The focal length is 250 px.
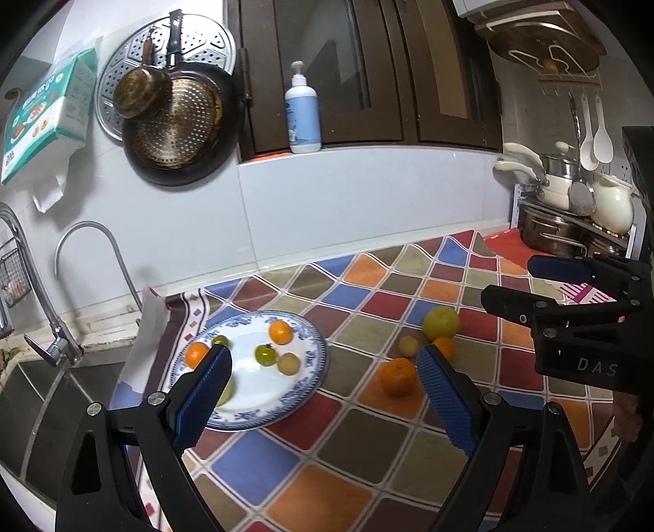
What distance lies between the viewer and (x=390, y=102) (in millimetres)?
458

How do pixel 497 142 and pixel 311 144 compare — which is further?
pixel 497 142

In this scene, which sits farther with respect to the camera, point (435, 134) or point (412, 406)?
point (435, 134)

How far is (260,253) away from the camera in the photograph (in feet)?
1.545

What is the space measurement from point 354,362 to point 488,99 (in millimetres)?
819

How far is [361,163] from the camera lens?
444 millimetres

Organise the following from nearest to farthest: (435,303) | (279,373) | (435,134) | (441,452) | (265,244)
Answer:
(441,452), (279,373), (435,303), (265,244), (435,134)

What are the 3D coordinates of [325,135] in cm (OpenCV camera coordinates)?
(0.4, -29.8, 46.5)

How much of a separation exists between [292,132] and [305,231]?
7.57 inches

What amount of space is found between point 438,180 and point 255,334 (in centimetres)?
49.5

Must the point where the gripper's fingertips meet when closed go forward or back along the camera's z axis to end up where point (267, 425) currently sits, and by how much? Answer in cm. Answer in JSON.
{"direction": "forward", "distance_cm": 8.5}

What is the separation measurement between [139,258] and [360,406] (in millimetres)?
471

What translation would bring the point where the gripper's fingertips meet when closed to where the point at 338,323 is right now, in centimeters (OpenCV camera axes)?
(2.2, 3.4, 24.6)

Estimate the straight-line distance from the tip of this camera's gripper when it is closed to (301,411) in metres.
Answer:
0.159

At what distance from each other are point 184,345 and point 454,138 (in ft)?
2.532

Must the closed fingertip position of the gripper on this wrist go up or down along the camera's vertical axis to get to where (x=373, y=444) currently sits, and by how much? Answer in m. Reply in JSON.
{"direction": "down", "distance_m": 0.123}

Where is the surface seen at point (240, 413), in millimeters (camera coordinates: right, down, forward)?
(-92, 148, 236)

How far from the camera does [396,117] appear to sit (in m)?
0.477

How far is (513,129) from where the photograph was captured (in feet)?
1.642

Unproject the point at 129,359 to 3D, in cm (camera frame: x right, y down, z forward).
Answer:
(-29.6, 12.4, 28.3)

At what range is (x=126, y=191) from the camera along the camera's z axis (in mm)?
340

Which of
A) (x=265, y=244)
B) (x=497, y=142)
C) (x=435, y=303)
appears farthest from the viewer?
(x=497, y=142)

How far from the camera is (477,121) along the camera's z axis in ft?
1.704

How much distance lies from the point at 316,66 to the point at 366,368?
1.908 ft

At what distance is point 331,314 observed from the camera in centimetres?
40.0

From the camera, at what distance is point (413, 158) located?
0.463 m

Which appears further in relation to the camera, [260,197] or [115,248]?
[260,197]
